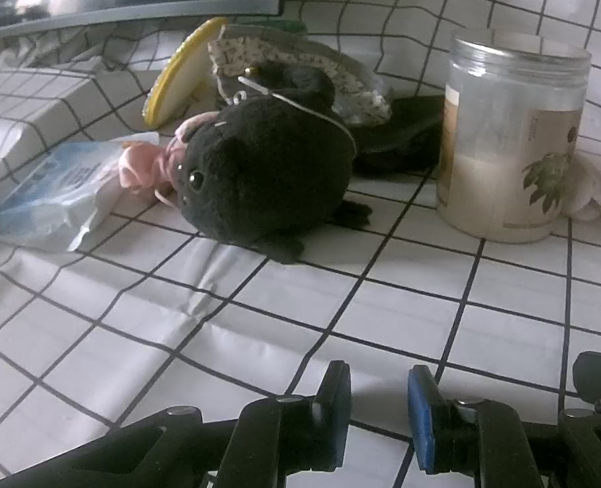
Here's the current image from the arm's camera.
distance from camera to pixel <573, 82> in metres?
0.198 meters
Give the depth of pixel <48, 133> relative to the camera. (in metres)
0.357 meters
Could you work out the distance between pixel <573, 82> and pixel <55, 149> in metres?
0.365 meters
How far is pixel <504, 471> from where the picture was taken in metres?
0.068 meters
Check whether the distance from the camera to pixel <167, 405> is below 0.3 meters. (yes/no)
yes
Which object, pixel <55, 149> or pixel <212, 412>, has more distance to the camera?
pixel <55, 149>
